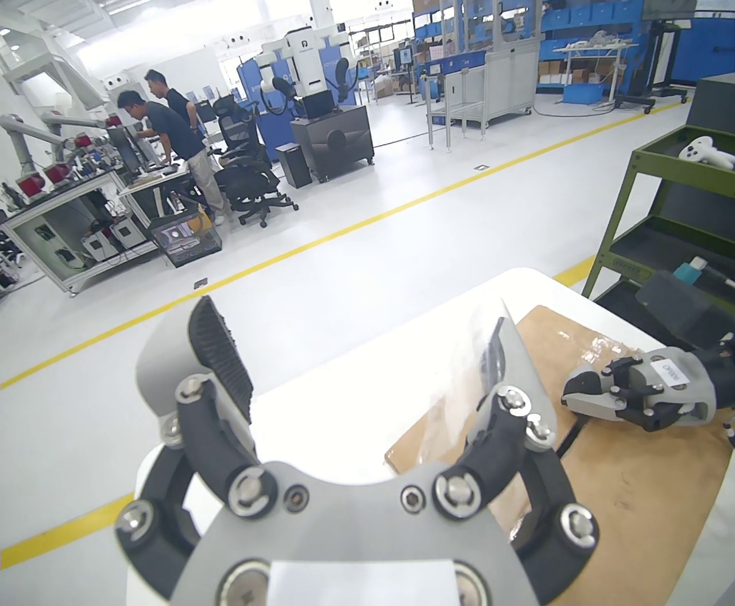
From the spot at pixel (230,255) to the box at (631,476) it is 9.2 ft.
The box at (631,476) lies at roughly 0.7 ft from the camera.
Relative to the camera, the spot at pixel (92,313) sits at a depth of 7.6 ft.
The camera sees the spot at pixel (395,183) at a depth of 9.6 ft.
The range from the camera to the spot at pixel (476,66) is 9.6 ft.
